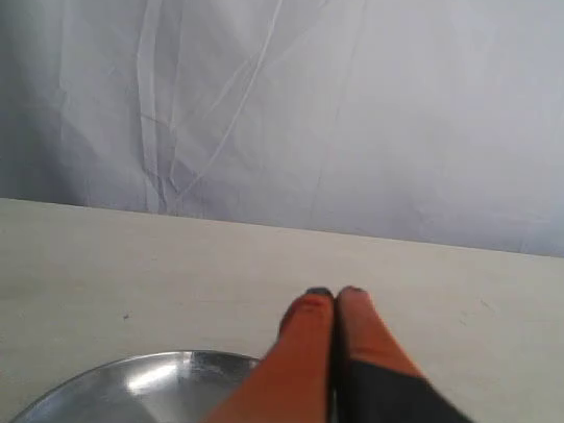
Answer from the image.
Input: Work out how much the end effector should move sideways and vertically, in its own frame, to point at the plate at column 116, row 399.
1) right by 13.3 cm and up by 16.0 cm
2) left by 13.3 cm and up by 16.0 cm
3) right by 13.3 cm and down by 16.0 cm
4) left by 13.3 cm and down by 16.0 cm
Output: 4
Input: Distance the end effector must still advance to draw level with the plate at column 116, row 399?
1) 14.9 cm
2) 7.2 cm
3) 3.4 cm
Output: 1
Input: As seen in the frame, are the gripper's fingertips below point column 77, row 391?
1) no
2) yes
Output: 1
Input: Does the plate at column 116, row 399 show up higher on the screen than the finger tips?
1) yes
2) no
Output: 2
